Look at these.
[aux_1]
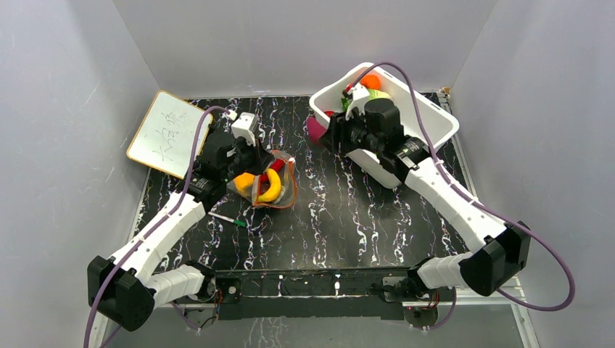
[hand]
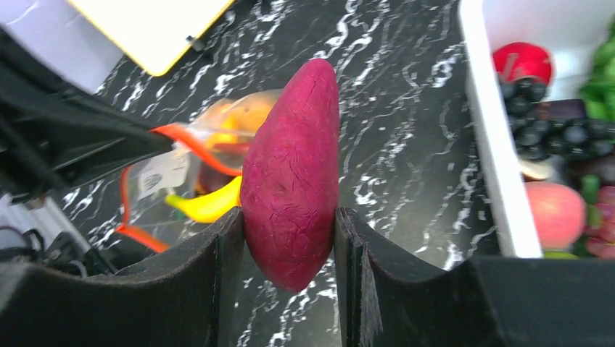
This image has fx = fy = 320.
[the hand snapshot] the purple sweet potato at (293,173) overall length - 0.102 metres
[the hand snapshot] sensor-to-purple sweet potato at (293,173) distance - 0.128 metres
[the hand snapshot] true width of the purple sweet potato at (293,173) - 0.043 metres
